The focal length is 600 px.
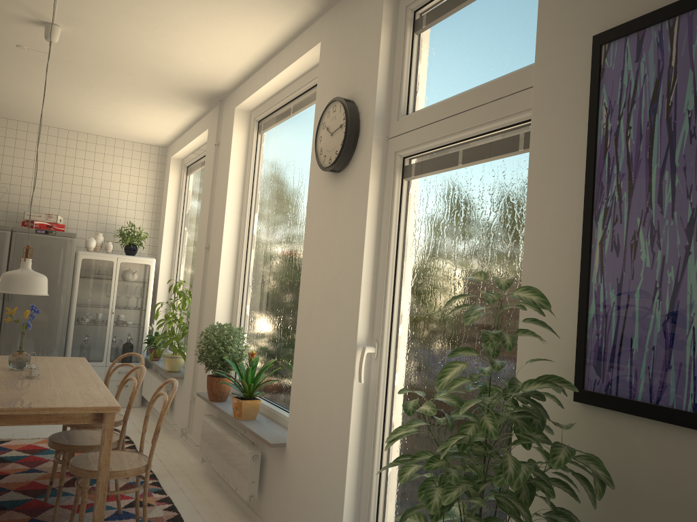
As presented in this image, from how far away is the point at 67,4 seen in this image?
351 centimetres

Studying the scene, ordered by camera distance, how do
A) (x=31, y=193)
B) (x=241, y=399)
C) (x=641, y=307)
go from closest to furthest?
(x=641, y=307), (x=241, y=399), (x=31, y=193)

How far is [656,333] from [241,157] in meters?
3.82

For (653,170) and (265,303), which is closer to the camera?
(653,170)

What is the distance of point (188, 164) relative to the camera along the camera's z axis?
6.67 m

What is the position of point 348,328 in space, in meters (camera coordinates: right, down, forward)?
(0.00, 0.33, 2.76)

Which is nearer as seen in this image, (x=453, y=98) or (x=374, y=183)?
(x=453, y=98)

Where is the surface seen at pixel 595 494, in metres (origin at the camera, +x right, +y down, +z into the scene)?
(0.51, 0.49, 1.25)

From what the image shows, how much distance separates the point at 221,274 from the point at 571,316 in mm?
3406

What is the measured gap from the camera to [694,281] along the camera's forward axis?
1.35 metres

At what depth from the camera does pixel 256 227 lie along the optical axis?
4.53 meters

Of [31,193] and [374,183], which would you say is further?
[31,193]

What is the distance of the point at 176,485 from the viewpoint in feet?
13.1

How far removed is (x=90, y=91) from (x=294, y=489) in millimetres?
3802

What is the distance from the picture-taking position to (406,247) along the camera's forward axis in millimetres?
2621

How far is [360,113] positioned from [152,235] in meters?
4.67

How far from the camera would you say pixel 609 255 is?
1548 mm

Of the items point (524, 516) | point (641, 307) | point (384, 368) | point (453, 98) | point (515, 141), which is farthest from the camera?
point (384, 368)

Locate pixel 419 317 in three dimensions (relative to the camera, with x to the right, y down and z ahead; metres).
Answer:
(0.29, 0.25, 2.48)

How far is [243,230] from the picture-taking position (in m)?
4.69

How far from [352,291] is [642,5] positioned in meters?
1.63

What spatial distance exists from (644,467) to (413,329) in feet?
3.89

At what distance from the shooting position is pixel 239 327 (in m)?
4.32
